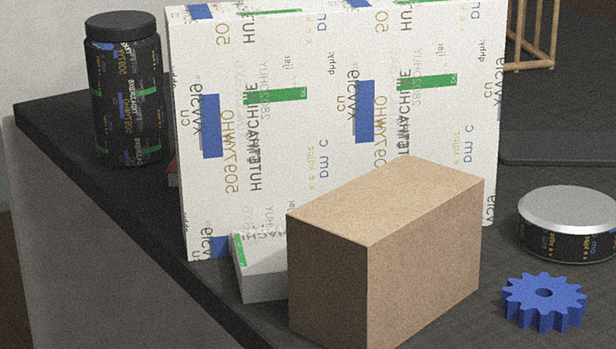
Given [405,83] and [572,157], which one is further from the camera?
[572,157]

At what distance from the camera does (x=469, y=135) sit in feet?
2.59

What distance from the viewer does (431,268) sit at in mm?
675

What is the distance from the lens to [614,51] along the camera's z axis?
4.177ft

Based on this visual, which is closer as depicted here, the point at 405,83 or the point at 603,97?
the point at 405,83

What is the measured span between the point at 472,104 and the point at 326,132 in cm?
12.3

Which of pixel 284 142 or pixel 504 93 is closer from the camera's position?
pixel 284 142

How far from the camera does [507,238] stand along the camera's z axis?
0.81 metres

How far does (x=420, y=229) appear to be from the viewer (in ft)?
2.13

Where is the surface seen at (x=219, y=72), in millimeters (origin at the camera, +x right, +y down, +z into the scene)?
(-67, -77, 725)

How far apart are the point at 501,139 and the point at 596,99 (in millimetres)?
193

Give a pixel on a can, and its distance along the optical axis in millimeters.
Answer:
(567, 225), 755 millimeters

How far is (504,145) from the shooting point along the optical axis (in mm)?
971

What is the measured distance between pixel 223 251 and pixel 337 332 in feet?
0.54

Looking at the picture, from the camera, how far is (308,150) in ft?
2.51

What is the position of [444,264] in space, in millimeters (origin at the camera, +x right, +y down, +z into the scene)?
(98, 64, 688)

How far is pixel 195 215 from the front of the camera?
770 millimetres

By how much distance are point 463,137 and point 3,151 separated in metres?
0.65
